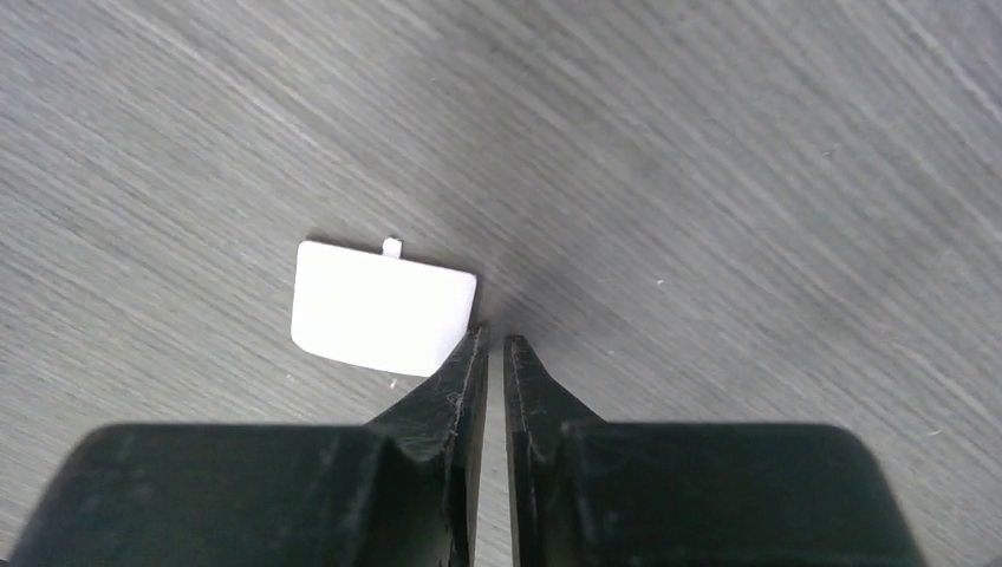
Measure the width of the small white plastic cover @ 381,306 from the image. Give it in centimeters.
Somewhere near 5.0 centimeters.

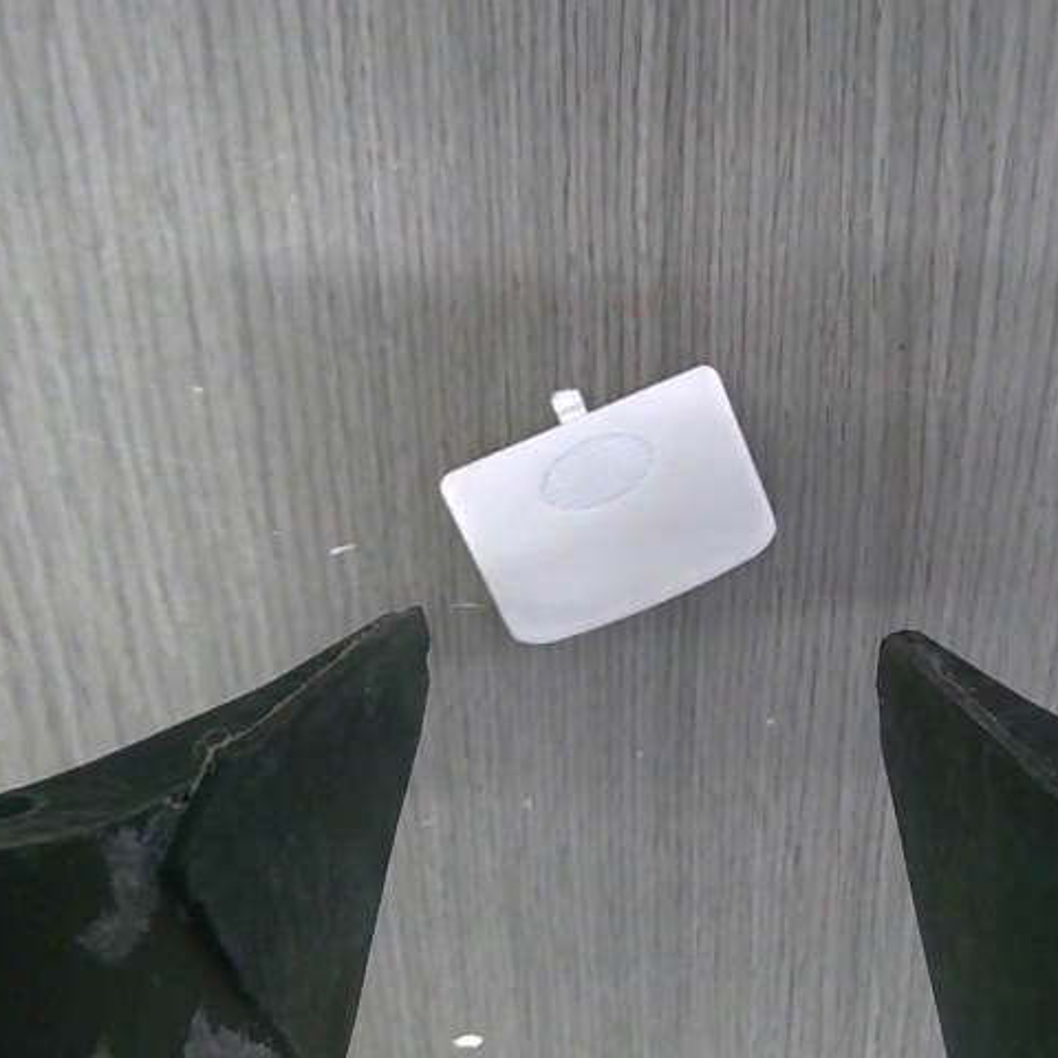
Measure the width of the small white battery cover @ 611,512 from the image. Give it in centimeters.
Somewhere near 4.8 centimeters.

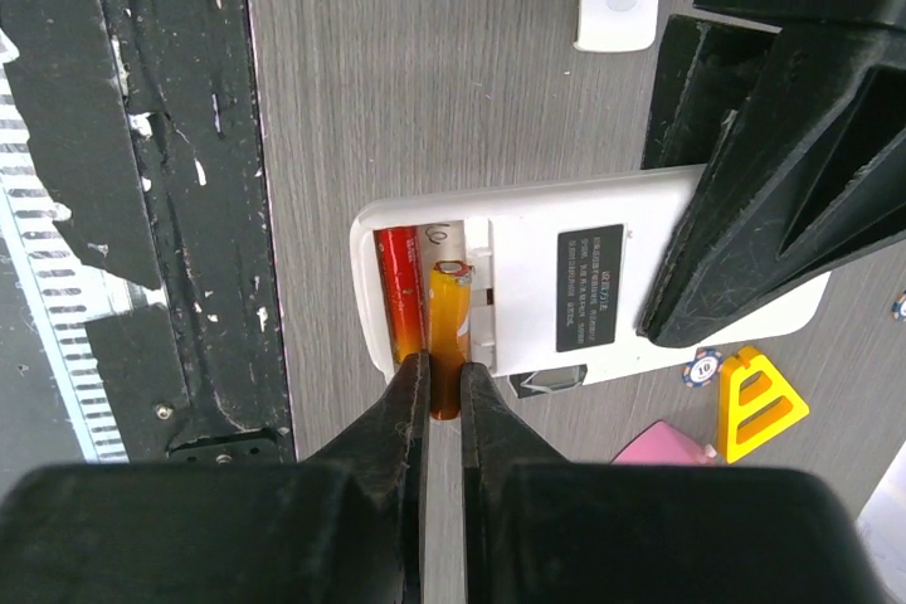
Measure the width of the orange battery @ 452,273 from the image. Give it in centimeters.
Somewhere near 1.0 centimeters.

